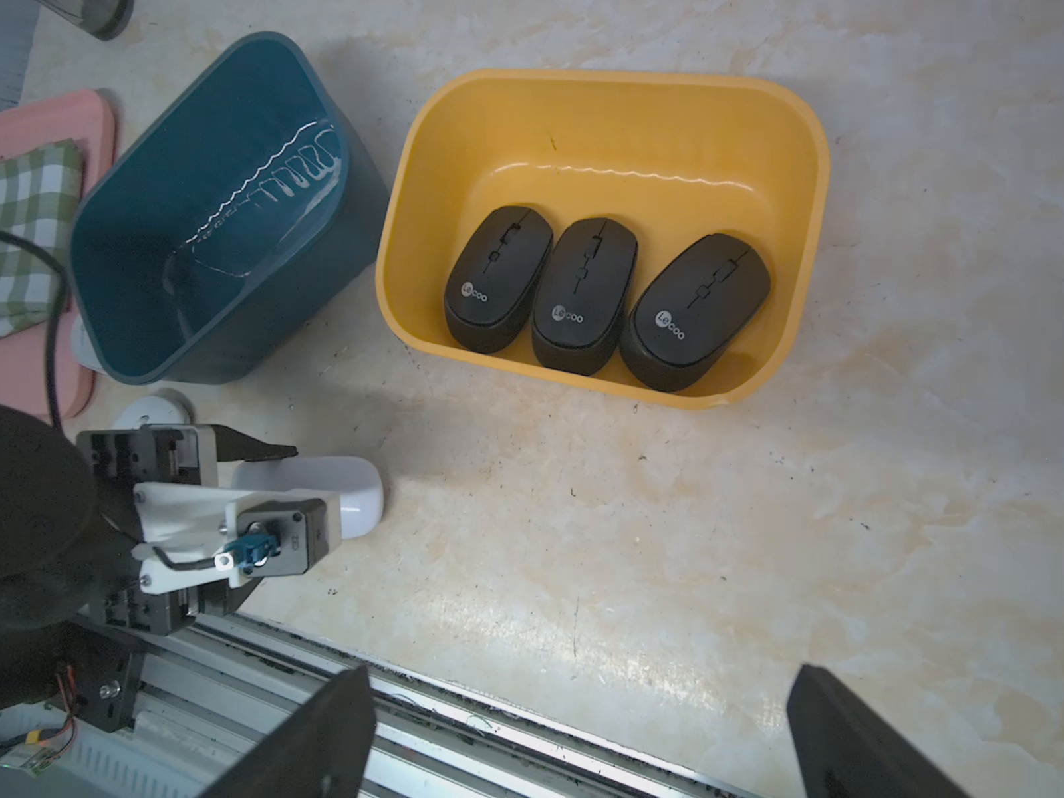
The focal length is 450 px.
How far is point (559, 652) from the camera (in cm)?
29.1
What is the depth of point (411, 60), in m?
0.356
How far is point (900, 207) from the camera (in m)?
0.264
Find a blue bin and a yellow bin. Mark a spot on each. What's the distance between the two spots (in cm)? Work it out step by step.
Blue bin: at (228, 225), depth ~ 38.6 cm
Yellow bin: at (689, 156), depth ~ 28.3 cm
Gap across the image ~ 37.4 cm
Depth gap = 38.6 - 28.3 = 10.3 cm
Straight-line distance = sqrt(gap across the image**2 + depth gap**2) = sqrt(37.4**2 + 10.3**2) = 38.8 cm
